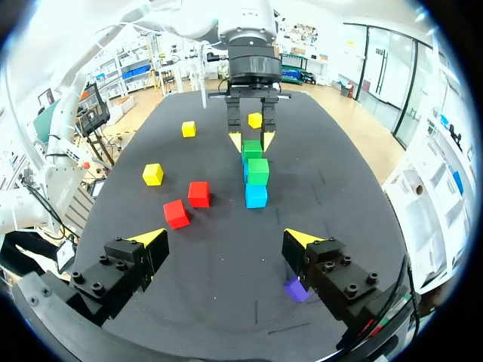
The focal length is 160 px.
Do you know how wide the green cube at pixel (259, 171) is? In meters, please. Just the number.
0.03
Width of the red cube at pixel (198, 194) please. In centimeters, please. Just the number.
3
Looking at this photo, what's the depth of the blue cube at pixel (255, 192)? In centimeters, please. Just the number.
24
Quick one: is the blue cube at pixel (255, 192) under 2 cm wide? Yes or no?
No.
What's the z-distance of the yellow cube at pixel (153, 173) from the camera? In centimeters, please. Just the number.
27
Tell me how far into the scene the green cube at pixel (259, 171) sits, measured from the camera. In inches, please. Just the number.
9
